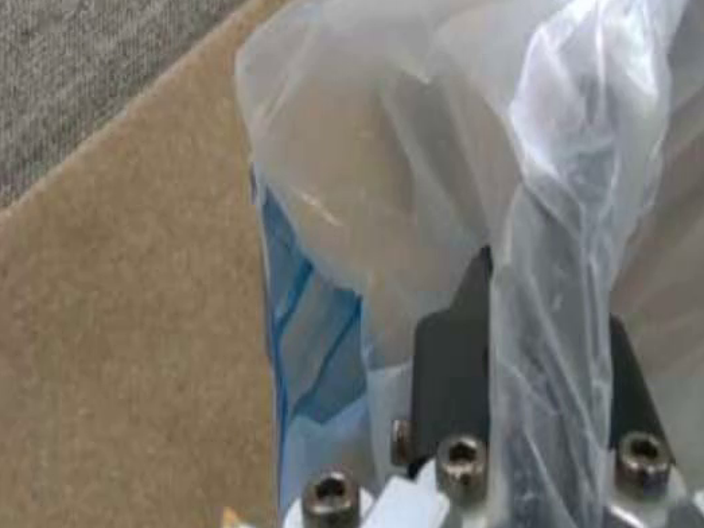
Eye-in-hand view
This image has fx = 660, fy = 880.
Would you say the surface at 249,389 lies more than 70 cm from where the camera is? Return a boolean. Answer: false
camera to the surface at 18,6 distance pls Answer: approx. 50.8 cm
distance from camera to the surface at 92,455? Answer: approx. 40.6 cm
